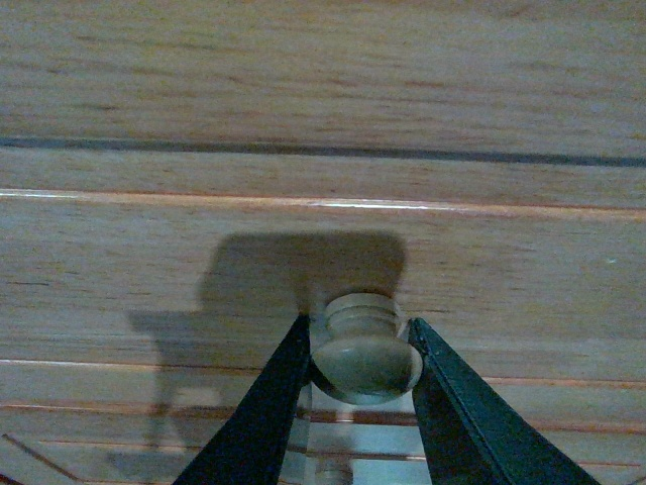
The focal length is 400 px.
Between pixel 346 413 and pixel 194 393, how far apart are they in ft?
0.179

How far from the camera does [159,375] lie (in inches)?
5.07

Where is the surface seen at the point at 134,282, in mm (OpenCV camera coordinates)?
(-42, 8, 90)

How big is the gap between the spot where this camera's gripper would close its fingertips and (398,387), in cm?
2.2

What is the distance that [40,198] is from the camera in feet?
0.233

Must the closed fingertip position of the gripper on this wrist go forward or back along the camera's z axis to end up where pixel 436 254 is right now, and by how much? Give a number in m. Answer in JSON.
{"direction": "back", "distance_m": 0.020}

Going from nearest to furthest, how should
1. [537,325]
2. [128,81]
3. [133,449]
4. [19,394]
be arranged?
[128,81]
[537,325]
[19,394]
[133,449]

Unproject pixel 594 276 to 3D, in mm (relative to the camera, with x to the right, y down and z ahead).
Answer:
(59, 6, 86)

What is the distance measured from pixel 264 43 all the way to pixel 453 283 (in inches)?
2.42

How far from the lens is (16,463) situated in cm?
21.1

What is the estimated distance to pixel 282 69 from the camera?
2.21 inches

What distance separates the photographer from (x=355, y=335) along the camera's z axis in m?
0.080

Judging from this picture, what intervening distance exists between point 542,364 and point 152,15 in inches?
4.94

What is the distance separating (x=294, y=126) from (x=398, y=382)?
5.4cm

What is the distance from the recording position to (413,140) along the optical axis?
0.208ft

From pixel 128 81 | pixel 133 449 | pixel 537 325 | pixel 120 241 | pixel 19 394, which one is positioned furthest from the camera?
pixel 133 449

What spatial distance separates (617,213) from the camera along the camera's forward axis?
0.073 m

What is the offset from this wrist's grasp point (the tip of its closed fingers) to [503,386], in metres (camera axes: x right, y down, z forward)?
(0.049, 0.023, 0.026)

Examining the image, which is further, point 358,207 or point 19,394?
point 19,394

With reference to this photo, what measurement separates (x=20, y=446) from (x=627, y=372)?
0.254 metres

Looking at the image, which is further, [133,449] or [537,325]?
[133,449]

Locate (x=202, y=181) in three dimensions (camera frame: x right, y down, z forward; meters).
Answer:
(-0.020, -0.011, 0.069)

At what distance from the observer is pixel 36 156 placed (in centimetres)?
6.5

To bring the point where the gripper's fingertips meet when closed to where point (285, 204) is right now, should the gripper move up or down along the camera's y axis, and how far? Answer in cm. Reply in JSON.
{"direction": "up", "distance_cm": 2.9}

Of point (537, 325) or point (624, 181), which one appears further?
point (537, 325)

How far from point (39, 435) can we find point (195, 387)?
0.105m

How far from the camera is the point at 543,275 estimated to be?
86mm
